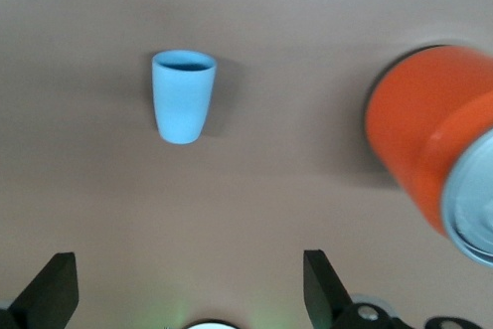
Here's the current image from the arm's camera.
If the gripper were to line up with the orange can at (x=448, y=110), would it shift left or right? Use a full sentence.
In the photo, the orange can at (x=448, y=110) is found to the right of the gripper.
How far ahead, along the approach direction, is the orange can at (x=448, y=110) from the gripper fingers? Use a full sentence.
Depth-wise, along the approach, the orange can at (x=448, y=110) lies in front of the fingers by 7.8 inches.
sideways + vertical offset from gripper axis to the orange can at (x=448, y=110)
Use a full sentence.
In the tool frame, pointing the fingers straight at the orange can at (x=448, y=110) calls for a shift of 9.1 inches right and 1.7 inches up.
